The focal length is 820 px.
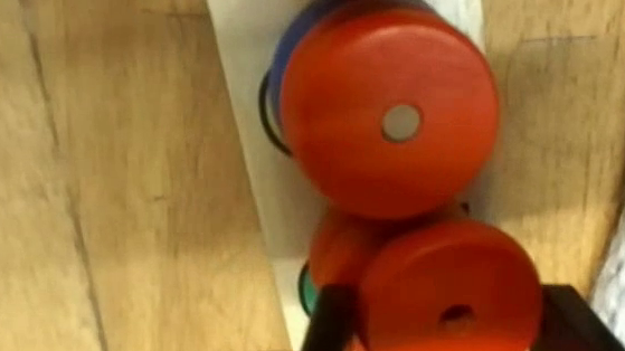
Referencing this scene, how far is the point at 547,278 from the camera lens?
21.3cm

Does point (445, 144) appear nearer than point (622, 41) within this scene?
Yes

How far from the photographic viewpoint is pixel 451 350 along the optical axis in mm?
162

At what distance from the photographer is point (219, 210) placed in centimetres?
18.7

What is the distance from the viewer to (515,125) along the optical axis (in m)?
0.19

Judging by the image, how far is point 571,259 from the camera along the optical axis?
212 mm

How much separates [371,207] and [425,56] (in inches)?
1.19

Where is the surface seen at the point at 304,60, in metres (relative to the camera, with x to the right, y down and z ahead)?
(-0.001, -0.020, 0.147)

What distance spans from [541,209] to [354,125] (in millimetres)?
75

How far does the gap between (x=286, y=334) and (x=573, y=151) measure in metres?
0.08

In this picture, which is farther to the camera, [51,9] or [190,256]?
[190,256]

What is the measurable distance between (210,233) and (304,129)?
51 mm

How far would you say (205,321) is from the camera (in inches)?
7.83

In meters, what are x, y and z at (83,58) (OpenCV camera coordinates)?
(-0.047, -0.024, 0.168)

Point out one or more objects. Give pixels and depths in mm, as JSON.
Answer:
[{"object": "orange disc", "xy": [451, 290], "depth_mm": 157}]

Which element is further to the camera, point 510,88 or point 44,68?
point 510,88

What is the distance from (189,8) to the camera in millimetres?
168

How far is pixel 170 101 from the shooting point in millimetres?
175
